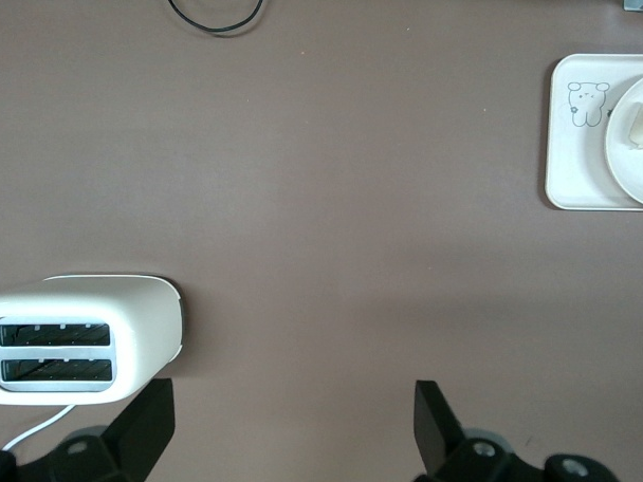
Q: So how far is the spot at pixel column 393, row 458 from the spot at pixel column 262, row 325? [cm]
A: 29.5 cm
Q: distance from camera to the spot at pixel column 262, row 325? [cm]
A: 62.1 cm
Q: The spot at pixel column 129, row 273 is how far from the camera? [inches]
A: 24.3 in
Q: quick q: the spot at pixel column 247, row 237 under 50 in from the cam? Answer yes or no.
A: yes
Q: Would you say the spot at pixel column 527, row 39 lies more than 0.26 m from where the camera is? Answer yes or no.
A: yes
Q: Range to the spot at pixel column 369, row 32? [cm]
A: 59.8 cm
